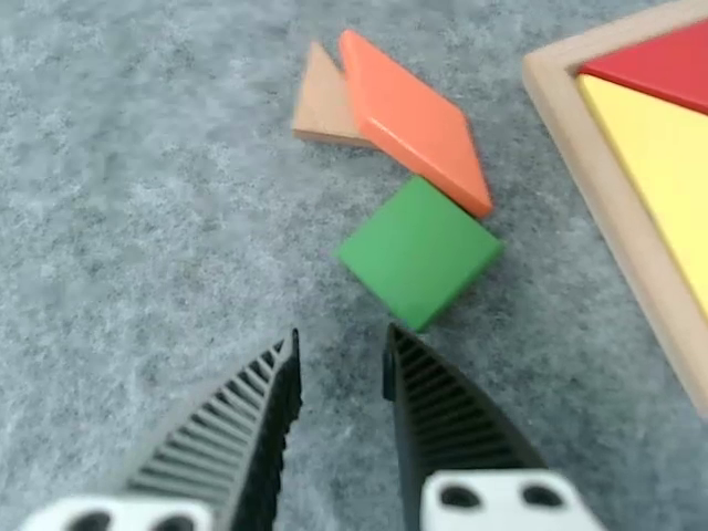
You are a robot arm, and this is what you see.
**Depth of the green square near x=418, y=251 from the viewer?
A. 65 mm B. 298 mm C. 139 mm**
C

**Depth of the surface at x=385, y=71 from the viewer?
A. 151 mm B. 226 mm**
A

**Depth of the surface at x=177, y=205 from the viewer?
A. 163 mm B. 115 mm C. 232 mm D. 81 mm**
A

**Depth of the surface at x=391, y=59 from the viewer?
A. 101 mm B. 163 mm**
B

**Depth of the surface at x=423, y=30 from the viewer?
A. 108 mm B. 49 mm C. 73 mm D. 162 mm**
D

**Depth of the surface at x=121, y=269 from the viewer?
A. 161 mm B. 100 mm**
A

